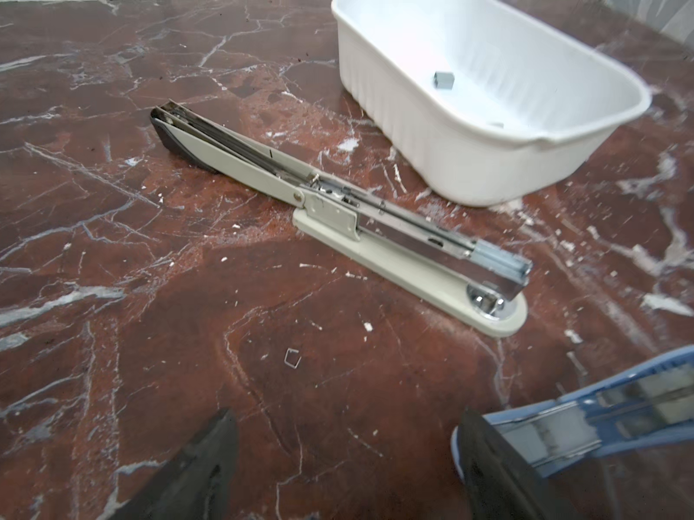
[request] What's the distance from the claw tips to the white tray at (x=426, y=134)?
[reply] 176 mm
